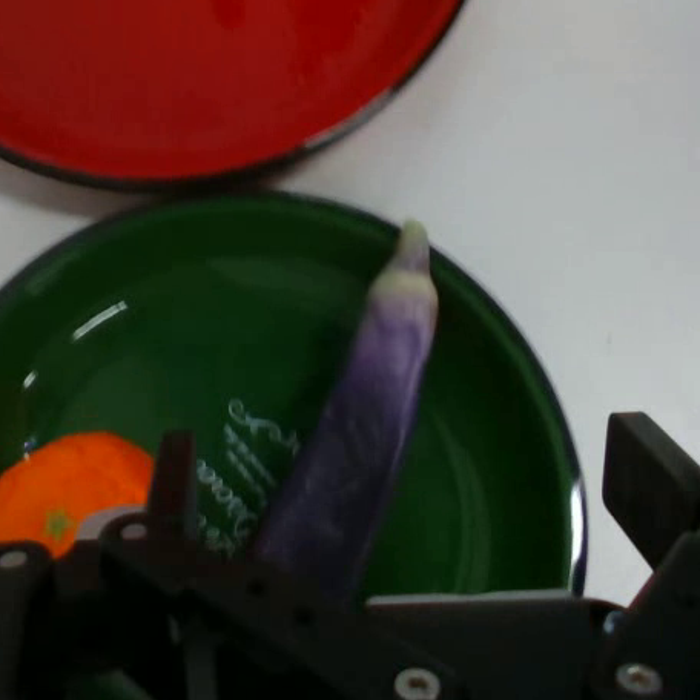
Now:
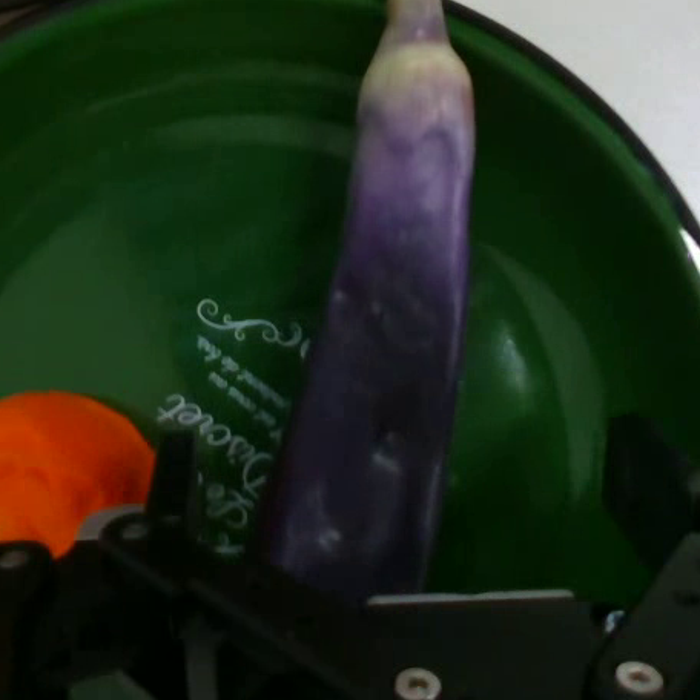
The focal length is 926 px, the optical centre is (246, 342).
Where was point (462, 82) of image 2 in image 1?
[432, 300]
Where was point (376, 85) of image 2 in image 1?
[378, 290]
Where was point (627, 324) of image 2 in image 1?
[511, 479]
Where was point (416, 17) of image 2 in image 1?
[412, 256]
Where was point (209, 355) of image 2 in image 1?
[230, 438]
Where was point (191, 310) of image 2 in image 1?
[224, 406]
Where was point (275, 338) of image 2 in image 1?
[277, 437]
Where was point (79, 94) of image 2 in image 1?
[186, 250]
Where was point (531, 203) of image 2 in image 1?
[464, 386]
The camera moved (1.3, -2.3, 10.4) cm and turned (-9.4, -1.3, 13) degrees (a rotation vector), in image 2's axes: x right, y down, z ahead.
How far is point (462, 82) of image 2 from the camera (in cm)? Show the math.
Match in image 1: (432, 300)
Lens distortion: small
Corrected for the turn = (432, 300) rotated by (9.4, 1.3, -13) degrees = (427, 101)
Shift in x = 427 - 462 = -35 px
Pixels from centre = 427 - 246 = 181 px
Depth = (focal length * move right - pixels from centre * move ahead) / shift = (926 * 1.3 - 181 * 10.4) / (-35) = (1203.8 - 1882.4) / (-35) = -678.6 / (-35) = 19.4 cm
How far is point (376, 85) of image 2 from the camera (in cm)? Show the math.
Match in image 1: (378, 290)
Lens distortion: small
Corrected for the turn = (378, 290) rotated by (9.4, 1.3, -13) degrees = (370, 104)
Shift in y = 104 - 85 = 19 px
Pixels from centre = 104 - 342 = -238 px
Depth = (focal length * move down - pixels from centre * move ahead) / shift = (926 * (-2.3) - (-238) * 10.4) / 19 = (-2129.8 - (-2475.2)) / 19 = 345.4 / 19 = 18.2 cm
